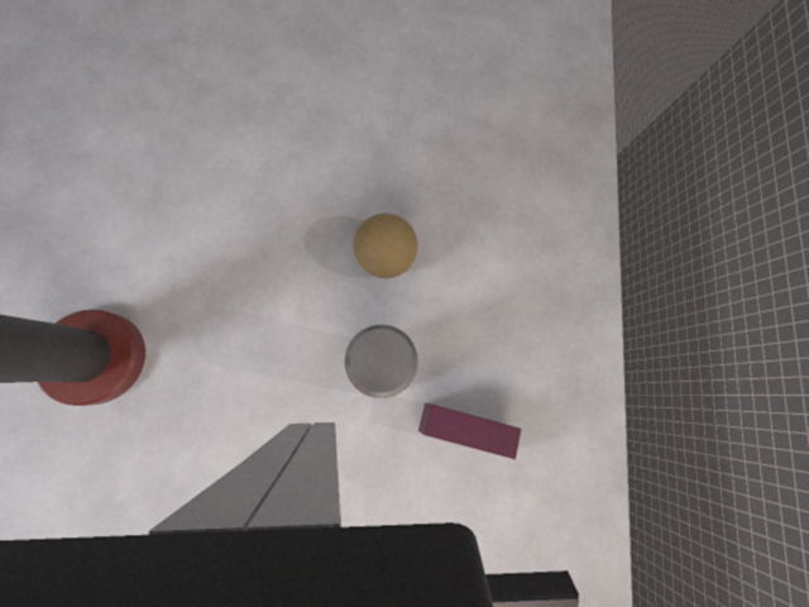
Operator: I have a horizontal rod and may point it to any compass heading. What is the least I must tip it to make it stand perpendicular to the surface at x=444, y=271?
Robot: about 90°
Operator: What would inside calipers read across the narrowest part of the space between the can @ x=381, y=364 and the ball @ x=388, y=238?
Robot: about 6 cm
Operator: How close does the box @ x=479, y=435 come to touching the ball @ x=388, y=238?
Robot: about 13 cm
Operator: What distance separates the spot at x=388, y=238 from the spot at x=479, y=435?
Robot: about 20 cm
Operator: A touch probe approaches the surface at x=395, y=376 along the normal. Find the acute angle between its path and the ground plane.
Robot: about 90°
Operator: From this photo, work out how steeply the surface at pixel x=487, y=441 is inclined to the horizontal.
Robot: about 0°
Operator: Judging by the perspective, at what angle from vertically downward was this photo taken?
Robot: about 13°
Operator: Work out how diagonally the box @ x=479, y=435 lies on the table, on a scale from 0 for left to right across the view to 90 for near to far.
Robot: about 15°
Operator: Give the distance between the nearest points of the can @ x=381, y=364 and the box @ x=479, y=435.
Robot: about 3 cm
